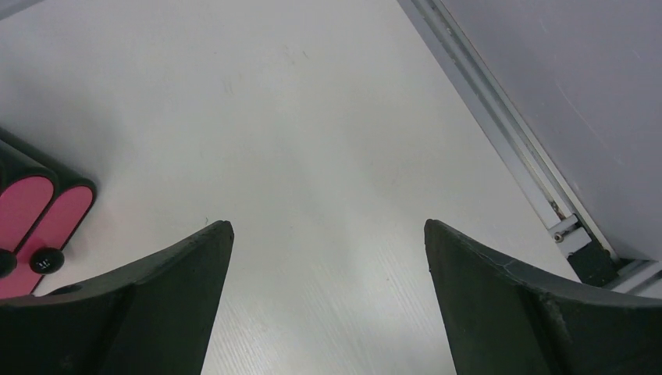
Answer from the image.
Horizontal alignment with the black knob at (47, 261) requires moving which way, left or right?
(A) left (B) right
A
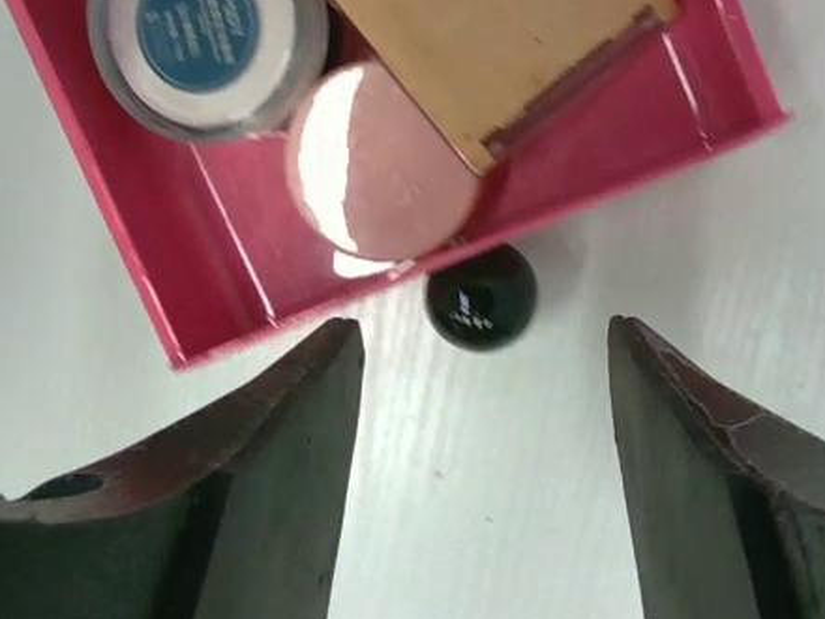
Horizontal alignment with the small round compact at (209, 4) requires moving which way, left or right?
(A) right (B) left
B
